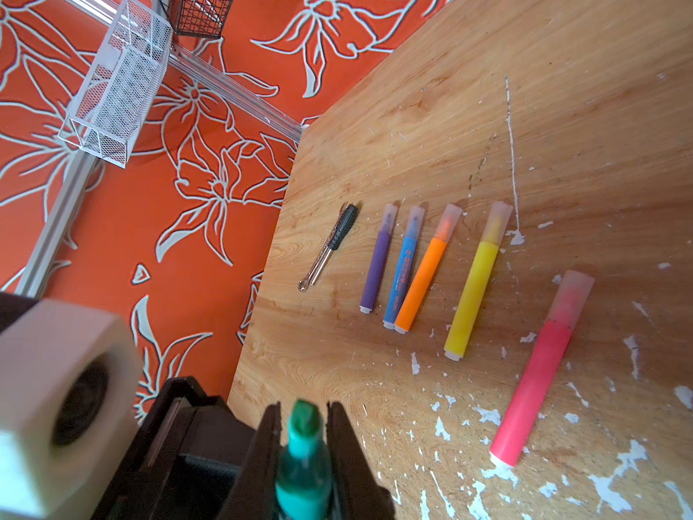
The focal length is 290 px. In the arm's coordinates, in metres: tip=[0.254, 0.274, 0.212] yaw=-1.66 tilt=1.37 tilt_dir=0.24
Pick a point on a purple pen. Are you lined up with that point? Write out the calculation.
Purple pen: at (382, 246)
Going straight down, the gripper lands at: (301, 418)
Gap right in the image ≈ -0.090 m (as if seen from straight overhead; perspective puts the point's pixel right of the landing spot)
Gap up in the image ≈ 0.223 m
Image right, in the arm's axes = (cos(yaw), sin(yaw)) = (cos(-1.66), sin(-1.66)) = (-0.089, -0.996)
Image up, in the arm's axes = (-sin(yaw), cos(yaw)) = (0.996, -0.089)
Move = gap right × image right + gap up × image up = -0.090 × (-0.089, -0.996) + 0.223 × (0.996, -0.089) = (0.230, 0.070) m
New position = tip + move = (0.254, 0.274) + (0.230, 0.070) = (0.484, 0.344) m
Length of the move = √(0.230² + 0.070²) = 0.240 m
Lined up (within 0.02 m)? 0.240 ≥ 0.02, so no
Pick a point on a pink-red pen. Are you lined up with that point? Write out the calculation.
Pink-red pen: at (575, 286)
Going straight down, the gripper lands at: (301, 418)
Gap right in the image ≈ 0.051 m
Gap up in the image ≈ 0.085 m
Image right, in the arm's axes = (cos(yaw), sin(yaw)) = (cos(-1.66), sin(-1.66)) = (-0.089, -0.996)
Image up, in the arm's axes = (-sin(yaw), cos(yaw)) = (0.996, -0.089)
Move = gap right × image right + gap up × image up = 0.051 × (-0.089, -0.996) + 0.085 × (0.996, -0.089) = (0.080, -0.058) m
New position = tip + move = (0.254, 0.274) + (0.080, -0.058) = (0.334, 0.216) m
Length of the move = √(0.080² + (-0.058)²) = 0.099 m
Lined up (within 0.02 m)? 0.099 ≥ 0.02, so no
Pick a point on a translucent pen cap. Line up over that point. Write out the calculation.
Translucent pen cap: at (500, 210)
Going straight down, the gripper lands at: (301, 418)
Gap right in the image ≈ 0.038 m
Gap up in the image ≈ 0.167 m
Image right, in the arm's axes = (cos(yaw), sin(yaw)) = (cos(-1.66), sin(-1.66)) = (-0.089, -0.996)
Image up, in the arm's axes = (-sin(yaw), cos(yaw)) = (0.996, -0.089)
Move = gap right × image right + gap up × image up = 0.038 × (-0.089, -0.996) + 0.167 × (0.996, -0.089) = (0.163, -0.053) m
New position = tip + move = (0.254, 0.274) + (0.163, -0.053) = (0.417, 0.221) m
Length of the move = √(0.163² + (-0.053)²) = 0.171 m
Lined up already (within 0.02 m)? 0.171 ≥ 0.02, so no
